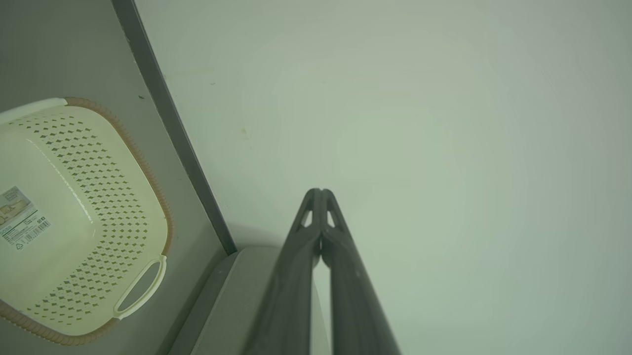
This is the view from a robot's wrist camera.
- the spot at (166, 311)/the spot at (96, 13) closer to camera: the spot at (96, 13)
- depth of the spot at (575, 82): 448 millimetres
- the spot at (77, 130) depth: 343 millimetres
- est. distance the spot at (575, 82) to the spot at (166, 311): 1058 millimetres
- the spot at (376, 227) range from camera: 716 millimetres
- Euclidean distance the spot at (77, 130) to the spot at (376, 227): 690 millimetres
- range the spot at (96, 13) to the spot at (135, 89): 158 millimetres
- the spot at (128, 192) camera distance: 420 millimetres
